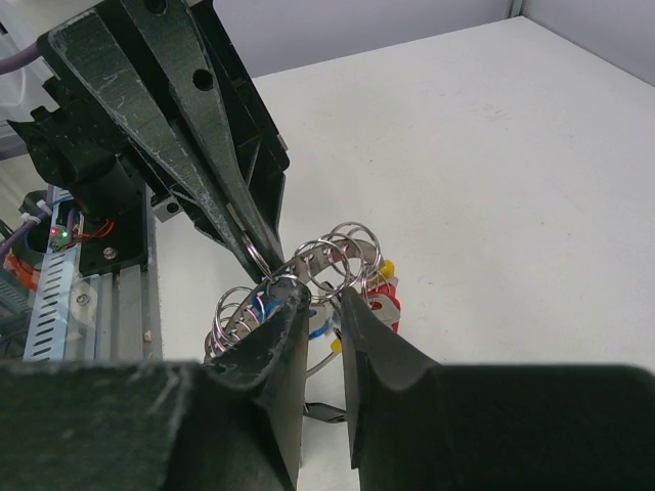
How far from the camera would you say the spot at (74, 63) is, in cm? Roughly 15.1 cm
